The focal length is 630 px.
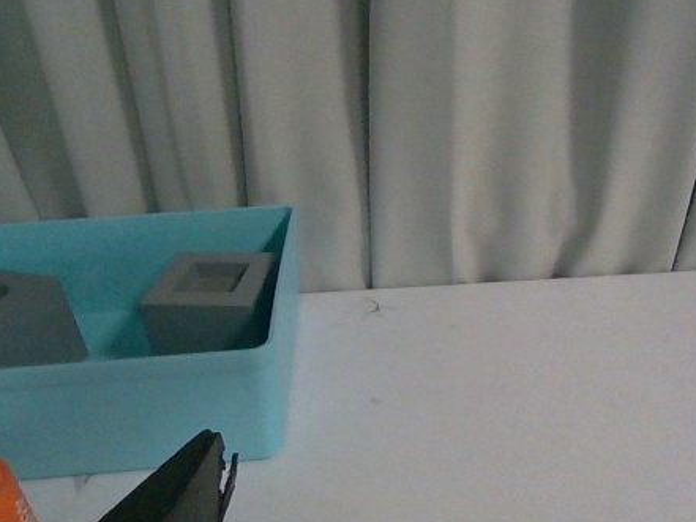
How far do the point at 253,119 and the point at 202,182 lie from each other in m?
0.082

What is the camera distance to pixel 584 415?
475 mm

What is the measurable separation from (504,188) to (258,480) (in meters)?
0.358

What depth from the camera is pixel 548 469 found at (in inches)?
16.90

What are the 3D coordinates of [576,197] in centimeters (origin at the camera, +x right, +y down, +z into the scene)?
(23.2, -6.4, 62.5)

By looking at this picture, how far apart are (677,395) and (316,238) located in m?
0.358

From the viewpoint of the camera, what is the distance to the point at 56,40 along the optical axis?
524 mm

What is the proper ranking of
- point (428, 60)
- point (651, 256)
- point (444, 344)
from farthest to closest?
1. point (651, 256)
2. point (444, 344)
3. point (428, 60)

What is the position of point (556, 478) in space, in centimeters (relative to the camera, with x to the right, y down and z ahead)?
(14.6, 15.2, 42.1)

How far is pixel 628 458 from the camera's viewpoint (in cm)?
43.2

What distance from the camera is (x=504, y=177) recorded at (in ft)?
1.994

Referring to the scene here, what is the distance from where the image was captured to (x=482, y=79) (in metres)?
0.548

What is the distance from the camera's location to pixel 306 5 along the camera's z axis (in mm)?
517

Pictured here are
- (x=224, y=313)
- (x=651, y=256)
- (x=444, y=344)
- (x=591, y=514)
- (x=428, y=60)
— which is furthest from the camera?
(x=651, y=256)

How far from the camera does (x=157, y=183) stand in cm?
60.1

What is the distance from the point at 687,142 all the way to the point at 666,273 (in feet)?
0.508

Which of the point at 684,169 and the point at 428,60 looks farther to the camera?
the point at 684,169

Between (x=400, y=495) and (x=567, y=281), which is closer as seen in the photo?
(x=400, y=495)

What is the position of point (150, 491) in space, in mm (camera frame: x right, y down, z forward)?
(-26, 30, 83)

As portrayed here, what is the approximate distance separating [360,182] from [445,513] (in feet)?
1.044

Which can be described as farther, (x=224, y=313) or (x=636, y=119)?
(x=636, y=119)

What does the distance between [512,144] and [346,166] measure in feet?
0.517

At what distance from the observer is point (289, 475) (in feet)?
1.461
